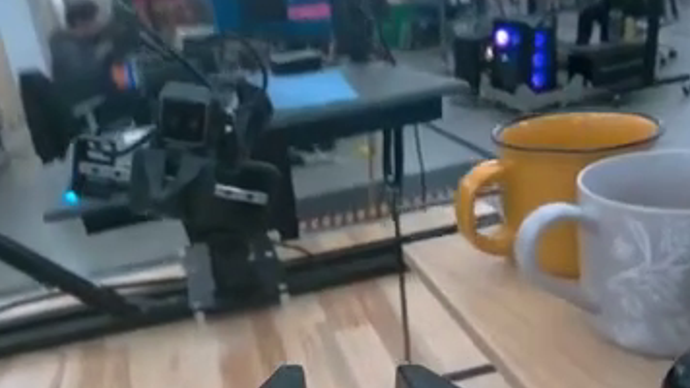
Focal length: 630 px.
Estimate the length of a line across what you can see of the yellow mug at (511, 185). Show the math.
True span ~ 14.3 cm
Edges: (457, 228), (606, 112)
Apparent span = sqrt((606 - 457)**2 + (228 - 112)**2) = 189 px
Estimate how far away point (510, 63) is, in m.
4.854
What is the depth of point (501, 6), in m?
5.124
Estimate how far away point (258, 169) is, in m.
0.582
